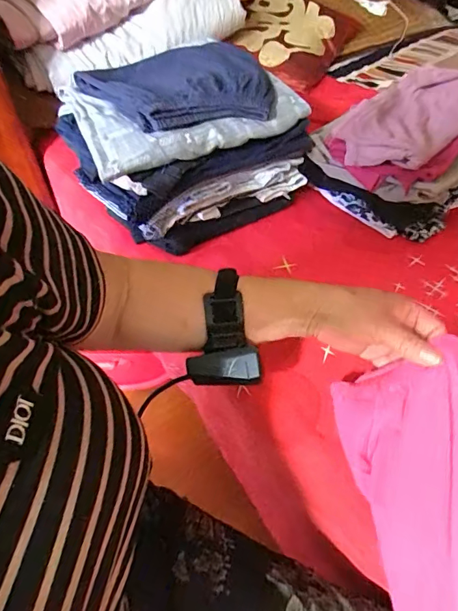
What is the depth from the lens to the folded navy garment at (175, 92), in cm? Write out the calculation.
Edges: (79, 92), (268, 73)
Real size parallel to the image plane ≈ 25.7 cm
Size in the image = √((268 − 79)² + (92 − 73)²) = 190 px
Focal length ≈ 440 px
Distance from the camera = focal length × real size ÷ size in the image = 440 × 25.7 ÷ 190 = 59.5 cm
